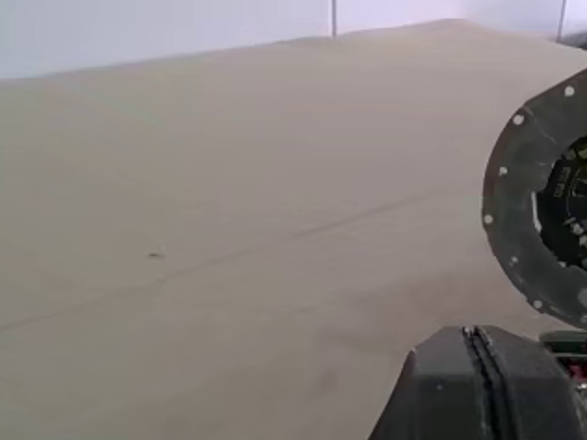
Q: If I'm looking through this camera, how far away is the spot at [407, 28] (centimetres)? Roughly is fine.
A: 83 centimetres
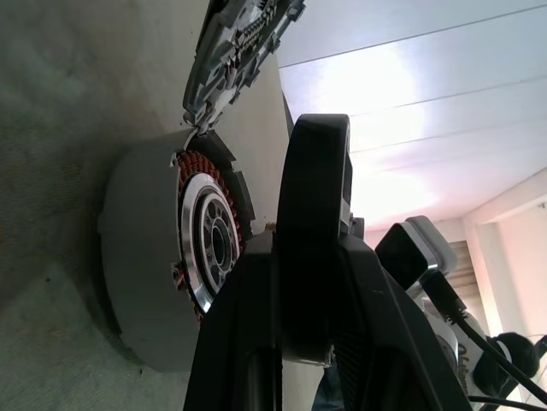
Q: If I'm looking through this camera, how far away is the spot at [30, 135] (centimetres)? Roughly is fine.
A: 9 centimetres
